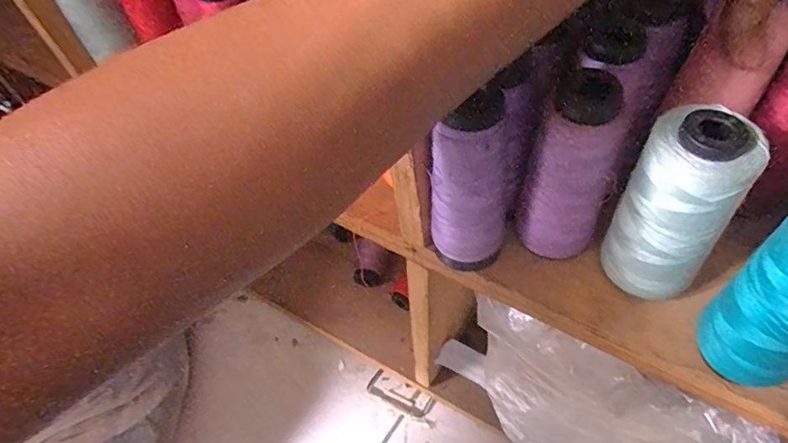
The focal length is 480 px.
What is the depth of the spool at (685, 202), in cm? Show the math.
Edge pixels: (731, 110), (617, 288)
True span ~ 11.0 cm
Span in pixels = sqrt((731 - 617)**2 + (288 - 110)**2) = 211 px
Depth = focal length * true span / span in pixels = 480 * 11.0 / 211 = 25.0 cm
